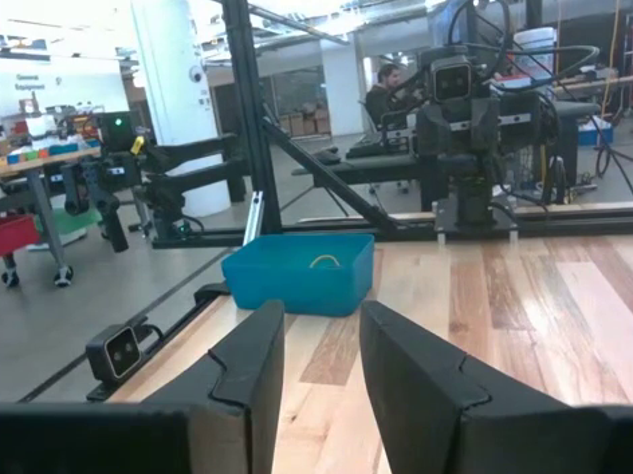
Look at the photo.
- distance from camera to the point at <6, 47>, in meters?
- 3.977m
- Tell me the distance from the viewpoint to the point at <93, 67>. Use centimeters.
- 443.9cm
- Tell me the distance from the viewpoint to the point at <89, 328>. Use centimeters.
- 245.8cm
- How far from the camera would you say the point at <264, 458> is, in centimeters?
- 7.4cm
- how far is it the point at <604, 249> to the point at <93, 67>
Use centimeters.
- 504.0cm
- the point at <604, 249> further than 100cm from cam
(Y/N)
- N
